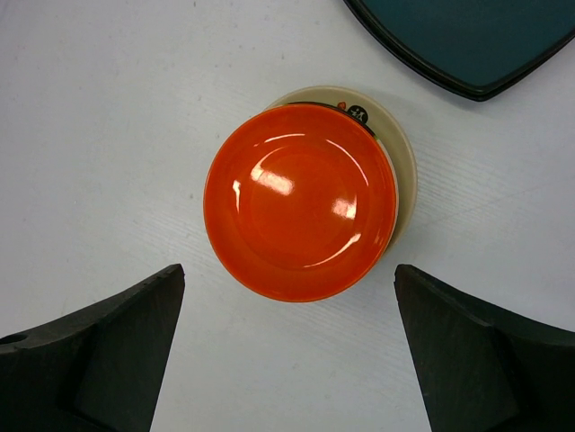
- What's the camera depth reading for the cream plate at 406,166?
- ~25.3 cm
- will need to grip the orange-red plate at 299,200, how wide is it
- ~14.7 cm
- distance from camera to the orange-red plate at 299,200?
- ~26.5 cm
